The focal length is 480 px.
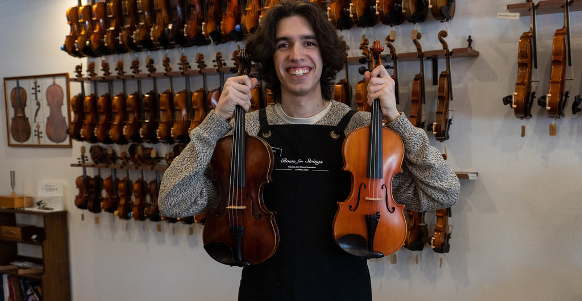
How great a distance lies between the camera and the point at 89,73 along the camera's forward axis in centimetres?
454

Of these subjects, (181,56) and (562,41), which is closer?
(562,41)

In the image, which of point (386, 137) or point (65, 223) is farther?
point (65, 223)

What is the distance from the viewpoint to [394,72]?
3.20m

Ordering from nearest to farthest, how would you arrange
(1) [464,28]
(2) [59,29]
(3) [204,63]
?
(1) [464,28] → (3) [204,63] → (2) [59,29]

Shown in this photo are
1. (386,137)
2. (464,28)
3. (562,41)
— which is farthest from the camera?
(464,28)

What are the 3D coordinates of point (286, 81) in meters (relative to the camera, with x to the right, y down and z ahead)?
(-0.02, -0.25, 1.69)

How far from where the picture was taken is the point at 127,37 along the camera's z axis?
4.11 metres

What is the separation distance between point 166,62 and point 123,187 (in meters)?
1.23

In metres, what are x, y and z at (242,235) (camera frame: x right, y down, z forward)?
(-0.17, 0.30, 1.66)

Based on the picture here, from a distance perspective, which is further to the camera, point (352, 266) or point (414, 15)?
point (414, 15)

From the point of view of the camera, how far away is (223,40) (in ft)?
12.4

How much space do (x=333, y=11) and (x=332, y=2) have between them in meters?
0.08

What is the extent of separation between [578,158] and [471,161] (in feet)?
2.06

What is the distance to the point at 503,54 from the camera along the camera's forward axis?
10.1 feet

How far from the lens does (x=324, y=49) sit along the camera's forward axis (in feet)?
5.75

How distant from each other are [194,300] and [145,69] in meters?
2.18

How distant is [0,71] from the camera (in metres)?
5.20

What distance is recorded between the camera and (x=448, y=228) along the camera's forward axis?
3301 millimetres

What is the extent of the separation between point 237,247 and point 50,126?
4.07 metres

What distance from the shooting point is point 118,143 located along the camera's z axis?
4.26 m

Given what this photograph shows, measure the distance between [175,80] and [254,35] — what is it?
257cm

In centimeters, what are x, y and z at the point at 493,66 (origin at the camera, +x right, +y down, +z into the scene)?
(132, -55, 312)
